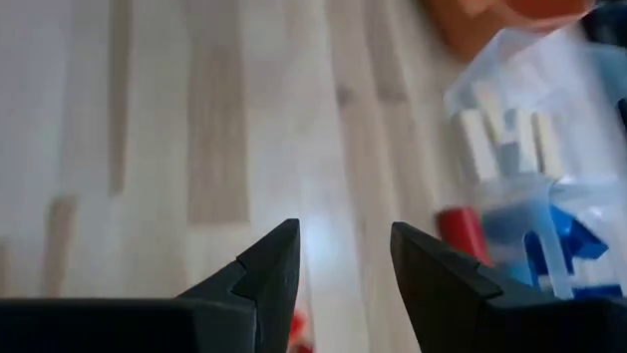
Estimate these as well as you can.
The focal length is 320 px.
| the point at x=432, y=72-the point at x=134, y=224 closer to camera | the point at x=134, y=224 |
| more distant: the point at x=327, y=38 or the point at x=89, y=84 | the point at x=327, y=38 |
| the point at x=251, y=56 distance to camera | 300mm |
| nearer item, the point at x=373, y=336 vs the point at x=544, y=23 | the point at x=373, y=336 |
